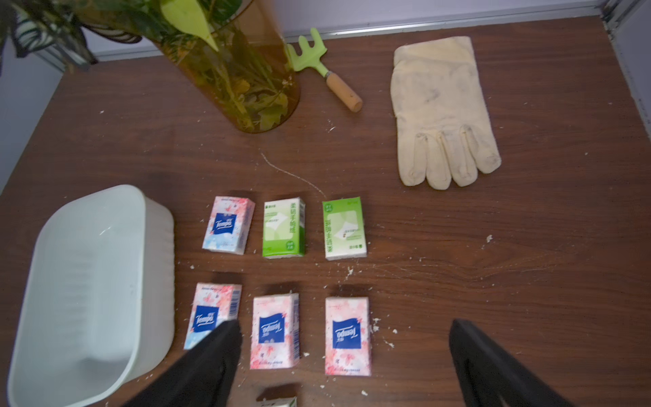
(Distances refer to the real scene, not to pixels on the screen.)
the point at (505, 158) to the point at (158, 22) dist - 46.5 cm
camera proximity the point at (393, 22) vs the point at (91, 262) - the point at (91, 262)
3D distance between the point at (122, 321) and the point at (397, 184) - 44.9 cm
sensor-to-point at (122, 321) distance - 33.5 cm
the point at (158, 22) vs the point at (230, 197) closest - the point at (158, 22)
